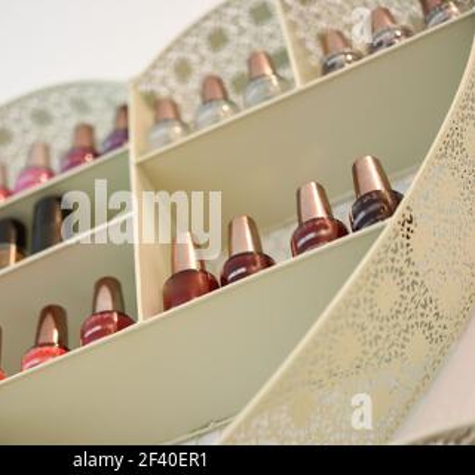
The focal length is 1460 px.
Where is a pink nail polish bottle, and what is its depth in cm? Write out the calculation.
Location: (48, 337)
Endpoints: (33, 367), (61, 308)
Size in the image = √((61 − 33)² + (367 − 308)²) = 65 px
Real size ≈ 6.2 cm
Distance from the camera = focal length × real size / size in the image = 1460 × 6.2 / 65 = 139.3 cm
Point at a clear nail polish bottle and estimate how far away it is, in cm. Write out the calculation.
Location: (263, 80)
Endpoints: (261, 103), (263, 52)
Size in the image = √((263 − 261)² + (103 − 52)²) = 51 px
Real size ≈ 5.2 cm
Distance from the camera = focal length × real size / size in the image = 1460 × 5.2 / 51 = 148.9 cm
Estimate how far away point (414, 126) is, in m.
1.415
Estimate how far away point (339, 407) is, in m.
1.156
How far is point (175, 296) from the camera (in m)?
1.300
